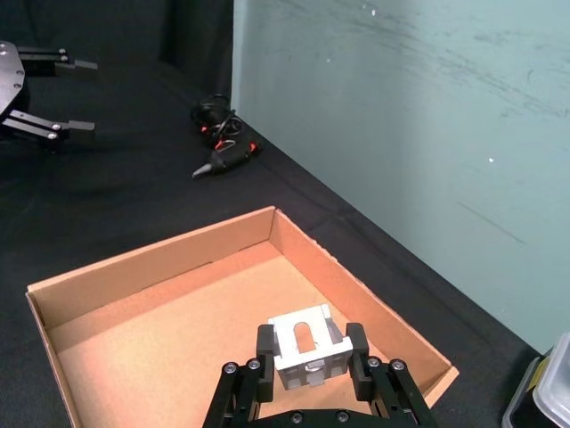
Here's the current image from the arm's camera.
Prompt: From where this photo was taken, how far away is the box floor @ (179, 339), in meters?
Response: 0.253

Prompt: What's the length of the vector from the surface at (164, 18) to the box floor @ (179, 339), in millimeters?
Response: 775

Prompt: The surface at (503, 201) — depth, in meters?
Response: 0.559

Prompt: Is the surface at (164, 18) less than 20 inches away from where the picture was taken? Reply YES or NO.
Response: NO.

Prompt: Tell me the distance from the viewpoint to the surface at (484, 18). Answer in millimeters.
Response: 515

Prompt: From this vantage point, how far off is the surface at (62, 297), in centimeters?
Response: 23.0

